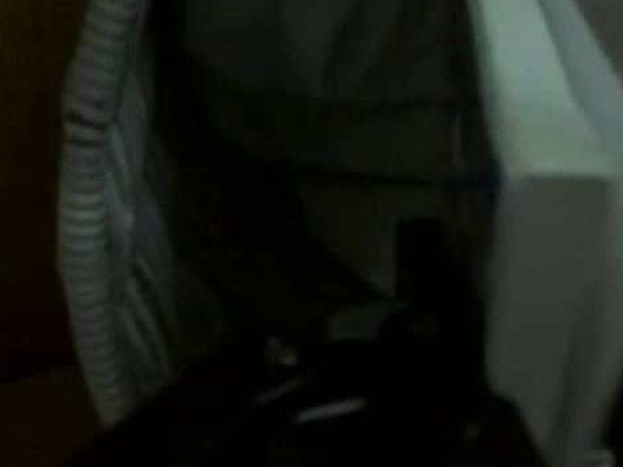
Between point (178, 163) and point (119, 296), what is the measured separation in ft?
0.443

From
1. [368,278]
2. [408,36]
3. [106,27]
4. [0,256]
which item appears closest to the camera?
[106,27]

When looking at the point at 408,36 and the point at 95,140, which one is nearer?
the point at 95,140

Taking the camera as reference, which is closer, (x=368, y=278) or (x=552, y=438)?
(x=552, y=438)

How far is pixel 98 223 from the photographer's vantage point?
18.6 cm

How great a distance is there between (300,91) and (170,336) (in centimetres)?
10.7

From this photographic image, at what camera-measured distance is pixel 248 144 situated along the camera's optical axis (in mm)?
399

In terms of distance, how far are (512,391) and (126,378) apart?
0.323ft

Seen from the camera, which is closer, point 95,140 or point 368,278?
point 95,140

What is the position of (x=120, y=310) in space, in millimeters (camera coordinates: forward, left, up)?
(206, 40, -16)

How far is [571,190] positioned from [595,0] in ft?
0.688

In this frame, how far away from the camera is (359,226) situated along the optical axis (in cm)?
37.6

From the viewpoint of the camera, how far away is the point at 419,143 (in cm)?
34.8

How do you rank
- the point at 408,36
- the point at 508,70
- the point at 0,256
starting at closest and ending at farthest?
the point at 508,70 → the point at 408,36 → the point at 0,256

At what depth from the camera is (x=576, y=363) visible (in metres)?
0.131

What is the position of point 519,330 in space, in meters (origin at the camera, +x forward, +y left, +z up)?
(0.126, -0.027, -0.012)

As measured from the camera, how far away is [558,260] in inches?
4.80

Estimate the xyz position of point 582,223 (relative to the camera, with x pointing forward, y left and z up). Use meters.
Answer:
(0.119, -0.033, 0.001)

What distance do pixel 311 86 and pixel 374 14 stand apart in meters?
0.032

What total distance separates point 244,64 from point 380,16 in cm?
4.8

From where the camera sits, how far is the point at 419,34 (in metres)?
0.308

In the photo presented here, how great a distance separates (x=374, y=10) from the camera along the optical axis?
0.298 m

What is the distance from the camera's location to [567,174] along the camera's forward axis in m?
0.116
